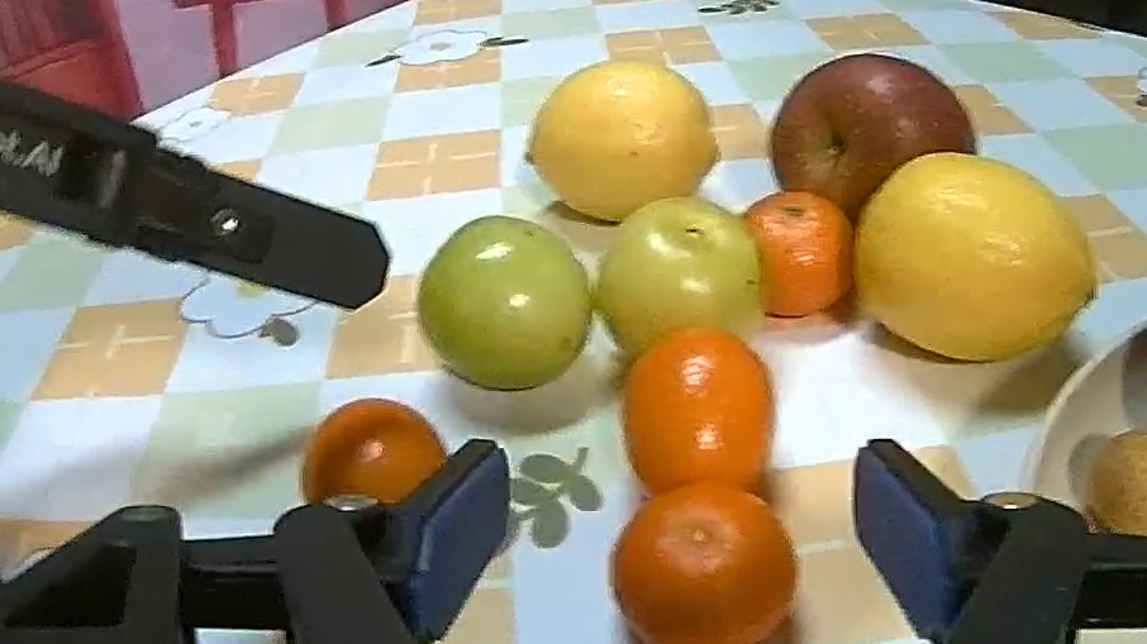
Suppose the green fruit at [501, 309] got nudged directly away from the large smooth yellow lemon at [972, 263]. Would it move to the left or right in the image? Left
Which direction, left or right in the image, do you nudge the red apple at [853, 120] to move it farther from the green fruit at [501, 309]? Right
